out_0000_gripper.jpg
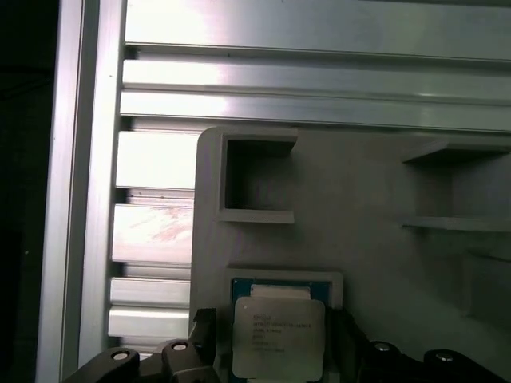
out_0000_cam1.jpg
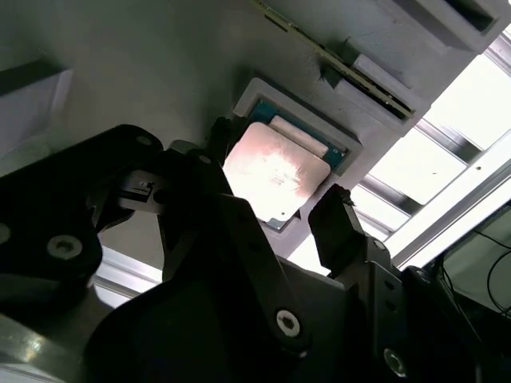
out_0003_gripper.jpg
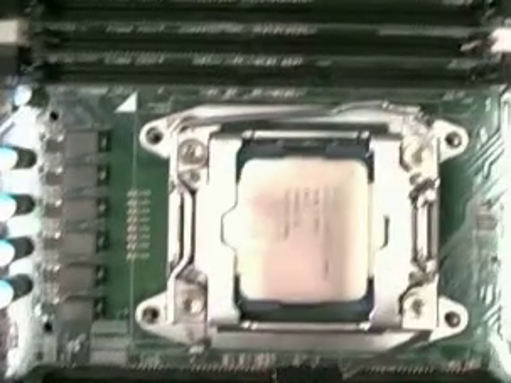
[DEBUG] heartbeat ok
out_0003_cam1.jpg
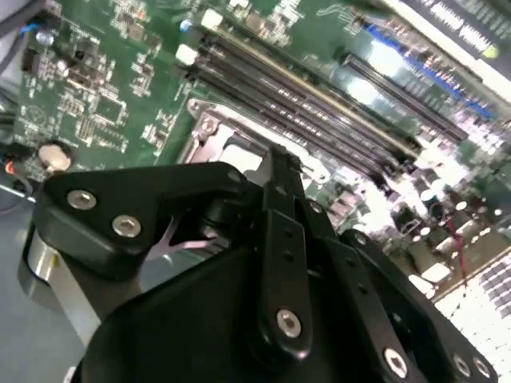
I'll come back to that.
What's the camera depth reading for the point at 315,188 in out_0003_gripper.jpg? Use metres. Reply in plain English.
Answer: It's 0.204 m away.
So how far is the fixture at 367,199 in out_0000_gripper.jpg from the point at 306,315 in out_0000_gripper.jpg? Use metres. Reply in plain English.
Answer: approx 0.066 m
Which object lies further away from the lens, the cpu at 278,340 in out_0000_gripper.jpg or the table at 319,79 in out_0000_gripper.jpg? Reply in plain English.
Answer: It's the table.
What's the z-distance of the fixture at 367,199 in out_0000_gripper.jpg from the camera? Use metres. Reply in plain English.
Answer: Maybe 0.165 m.
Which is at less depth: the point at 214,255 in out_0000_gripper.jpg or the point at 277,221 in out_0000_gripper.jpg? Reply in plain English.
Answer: Going with the point at 277,221 in out_0000_gripper.jpg.
